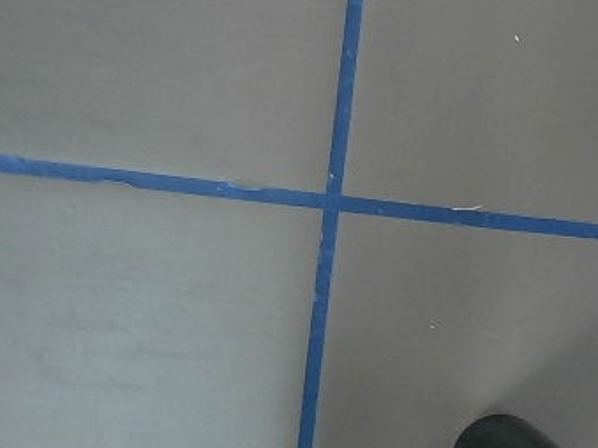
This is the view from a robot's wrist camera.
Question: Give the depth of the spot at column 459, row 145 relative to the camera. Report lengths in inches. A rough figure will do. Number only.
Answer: 20

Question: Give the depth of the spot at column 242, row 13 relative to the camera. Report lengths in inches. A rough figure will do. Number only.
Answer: 20

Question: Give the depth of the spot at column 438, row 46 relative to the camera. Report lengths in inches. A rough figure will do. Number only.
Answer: 20

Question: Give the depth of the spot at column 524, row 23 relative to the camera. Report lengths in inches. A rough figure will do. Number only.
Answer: 20

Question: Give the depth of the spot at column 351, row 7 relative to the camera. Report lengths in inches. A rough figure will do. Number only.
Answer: 20

